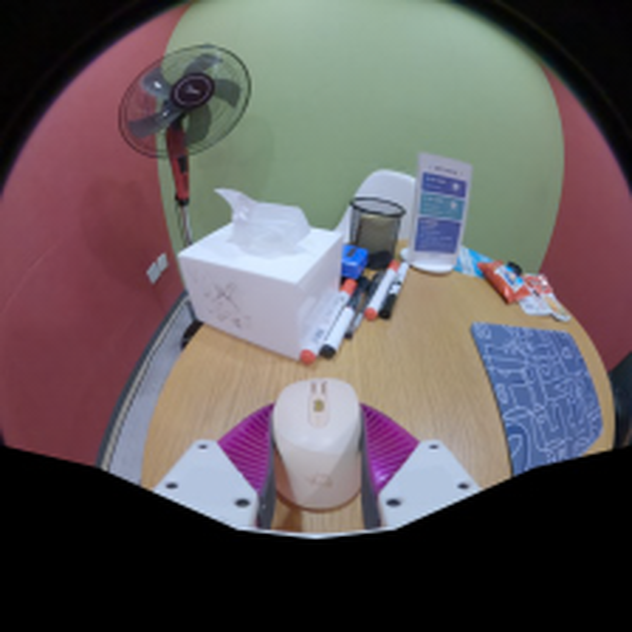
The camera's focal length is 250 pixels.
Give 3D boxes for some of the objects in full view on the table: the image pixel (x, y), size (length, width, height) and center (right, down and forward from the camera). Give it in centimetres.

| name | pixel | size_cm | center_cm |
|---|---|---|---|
| whiteboard marker | [345, 317] | [10.0, 1.6, 1.7] | [3.0, 1.0, 27.7] |

